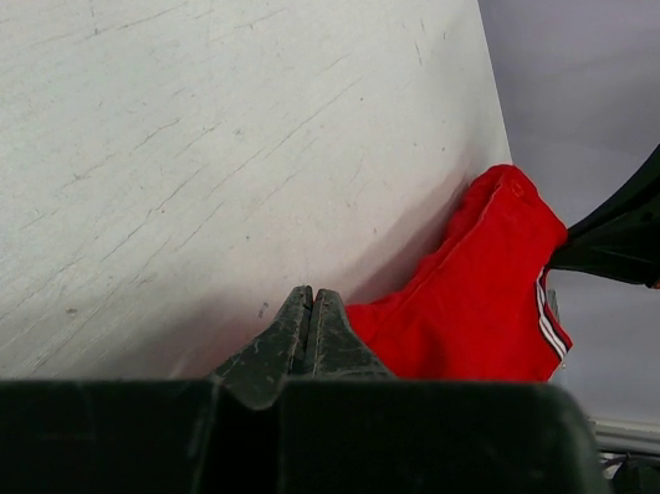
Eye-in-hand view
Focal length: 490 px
Which is closer to the camera if you compare point (240, 206) and the red cloth near (481, 292)? point (240, 206)
Which of point (477, 241) and point (348, 294) is the camera farther from? point (477, 241)
Can you estimate how far the red cloth near (481, 292) is from point (477, 241)? Roughly is fine. ~4 cm
